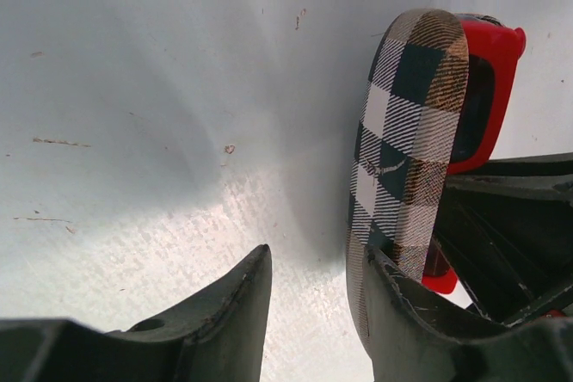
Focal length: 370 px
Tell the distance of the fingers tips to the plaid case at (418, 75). approximately 7.6 cm
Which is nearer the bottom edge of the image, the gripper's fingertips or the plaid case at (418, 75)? the gripper's fingertips
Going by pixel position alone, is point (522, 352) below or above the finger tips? below
